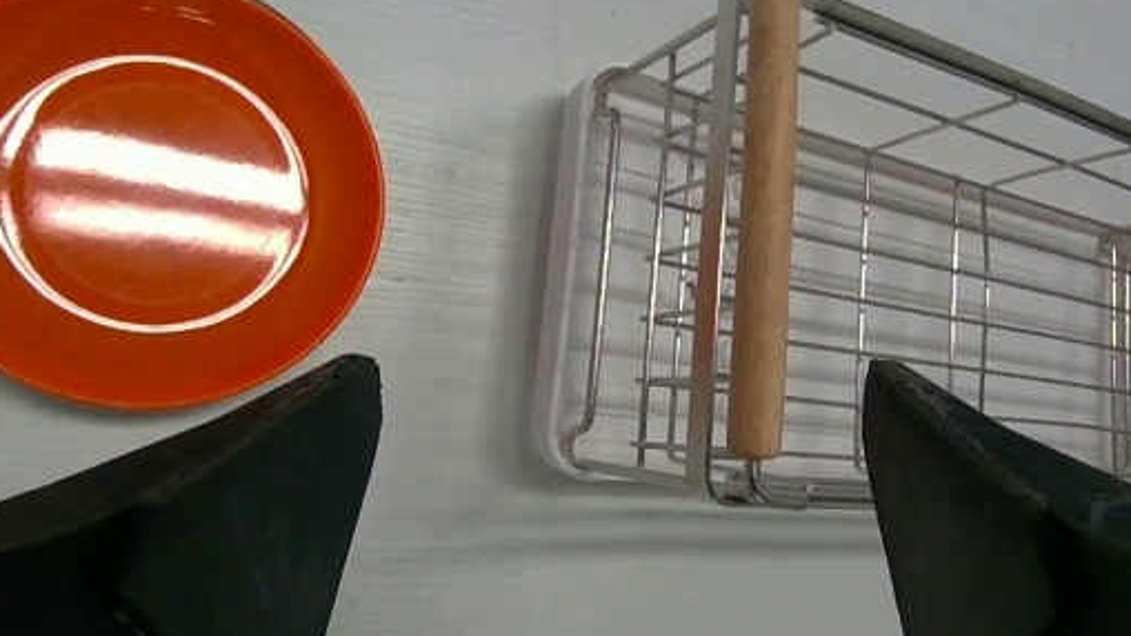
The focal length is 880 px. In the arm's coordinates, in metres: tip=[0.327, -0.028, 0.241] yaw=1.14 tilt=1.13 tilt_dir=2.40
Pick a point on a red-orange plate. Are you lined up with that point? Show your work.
Red-orange plate: at (143, 183)
Where the gripper would land if lowered vertically: (324, 399)
Error right in the picture: about -0.069 m
Error up in the picture: about 0.076 m
Picture right, in the arm's axes = (cos(yaw), sin(yaw)) = (cos(1.14), sin(1.14)) = (0.418, 0.909)
Picture up, in the arm's axes = (-sin(yaw), cos(yaw)) = (-0.909, 0.418)
Move = error right * picture right + error up * picture up = -0.069 * (0.418, 0.909) + 0.076 * (-0.909, 0.418) = (-0.098, -0.031) m
Goal = tip + move = (0.327, -0.028) + (-0.098, -0.031) = (0.229, -0.059) m
Distance to move = sqrt((-0.098)^2 + (-0.031)^2) = 0.103 m
Lined up (within 0.02 m)? 0.103 >= 0.02, so no
